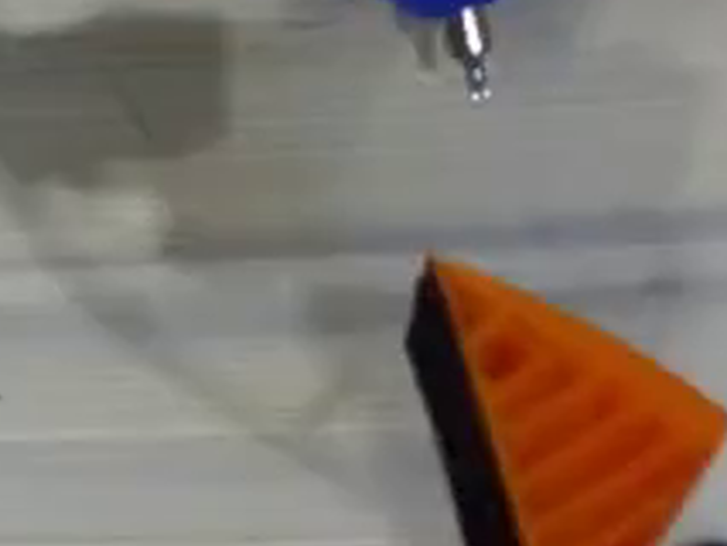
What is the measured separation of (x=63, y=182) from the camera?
34.8 centimetres

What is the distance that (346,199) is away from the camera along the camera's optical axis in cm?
36.0

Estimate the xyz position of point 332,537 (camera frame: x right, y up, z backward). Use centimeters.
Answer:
(-1.1, -8.3, -40.0)

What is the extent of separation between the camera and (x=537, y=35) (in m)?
0.350

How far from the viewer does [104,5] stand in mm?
332

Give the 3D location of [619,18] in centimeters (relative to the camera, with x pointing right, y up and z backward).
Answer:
(6.6, 6.8, -35.1)

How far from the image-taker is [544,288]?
1.237 ft

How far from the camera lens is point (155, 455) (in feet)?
1.254

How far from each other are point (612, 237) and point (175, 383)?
0.432 feet

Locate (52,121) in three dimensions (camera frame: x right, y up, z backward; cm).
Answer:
(-8.6, 4.3, -34.1)

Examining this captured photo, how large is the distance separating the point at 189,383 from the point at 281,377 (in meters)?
0.028

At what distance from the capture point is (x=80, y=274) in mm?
358

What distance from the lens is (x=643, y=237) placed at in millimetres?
375

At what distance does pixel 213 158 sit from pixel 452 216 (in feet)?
0.228

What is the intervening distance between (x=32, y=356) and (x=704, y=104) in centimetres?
20.1

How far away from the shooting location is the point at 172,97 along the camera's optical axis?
0.343m
